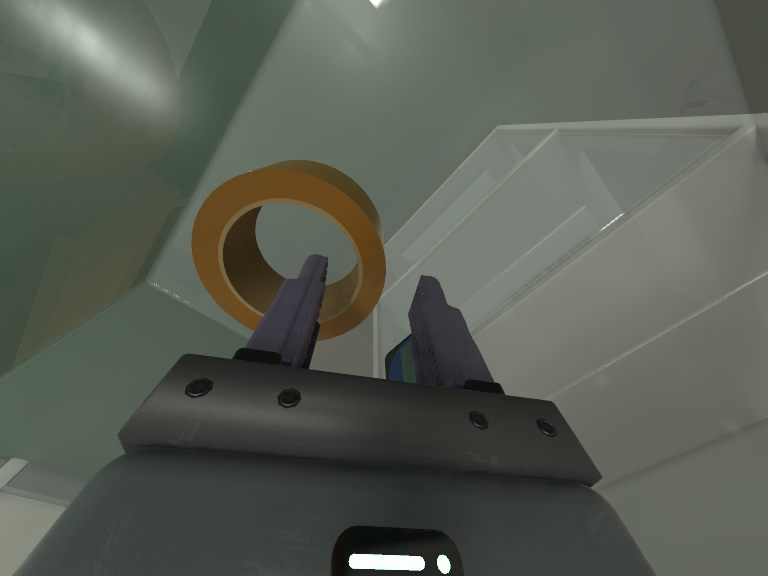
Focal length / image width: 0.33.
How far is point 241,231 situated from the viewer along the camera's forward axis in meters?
0.167

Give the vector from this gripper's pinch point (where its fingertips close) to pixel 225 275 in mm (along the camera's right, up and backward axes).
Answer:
(-84, 7, -3)

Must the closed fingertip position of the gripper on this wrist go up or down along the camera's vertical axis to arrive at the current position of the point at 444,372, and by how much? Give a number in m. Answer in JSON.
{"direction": "down", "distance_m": 0.029}

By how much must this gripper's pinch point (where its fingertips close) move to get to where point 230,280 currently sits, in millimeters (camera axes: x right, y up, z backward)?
(-83, 4, -6)

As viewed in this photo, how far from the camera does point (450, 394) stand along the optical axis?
6.8 cm

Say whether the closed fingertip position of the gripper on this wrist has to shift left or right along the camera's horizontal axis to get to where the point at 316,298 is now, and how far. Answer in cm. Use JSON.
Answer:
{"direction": "left", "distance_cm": 2.0}

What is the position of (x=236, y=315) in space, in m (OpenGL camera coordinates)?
(-0.093, -0.017, -0.170)

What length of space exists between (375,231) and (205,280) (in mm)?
103

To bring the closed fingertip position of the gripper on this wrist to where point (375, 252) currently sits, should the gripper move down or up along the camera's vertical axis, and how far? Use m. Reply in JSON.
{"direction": "up", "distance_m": 0.020}

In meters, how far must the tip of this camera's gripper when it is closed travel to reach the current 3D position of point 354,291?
0.016

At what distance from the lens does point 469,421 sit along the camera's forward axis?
0.062 m

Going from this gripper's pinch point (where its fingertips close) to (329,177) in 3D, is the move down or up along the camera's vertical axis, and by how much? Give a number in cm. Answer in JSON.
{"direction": "up", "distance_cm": 5.8}

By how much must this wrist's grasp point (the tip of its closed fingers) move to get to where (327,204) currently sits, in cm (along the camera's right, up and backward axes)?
(-2.1, 4.2, 1.6)

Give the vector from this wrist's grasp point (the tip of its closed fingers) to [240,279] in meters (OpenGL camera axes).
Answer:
(-0.082, 0.005, -0.015)

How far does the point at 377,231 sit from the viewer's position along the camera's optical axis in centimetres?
14.9

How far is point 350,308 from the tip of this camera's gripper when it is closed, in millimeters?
26

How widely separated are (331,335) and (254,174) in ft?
0.341

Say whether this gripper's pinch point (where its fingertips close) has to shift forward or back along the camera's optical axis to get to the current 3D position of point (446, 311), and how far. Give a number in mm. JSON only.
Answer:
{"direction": "back", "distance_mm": 33}

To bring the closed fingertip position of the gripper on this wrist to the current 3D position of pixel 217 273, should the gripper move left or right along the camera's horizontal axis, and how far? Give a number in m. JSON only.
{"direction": "left", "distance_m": 0.088}

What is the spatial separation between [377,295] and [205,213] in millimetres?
101
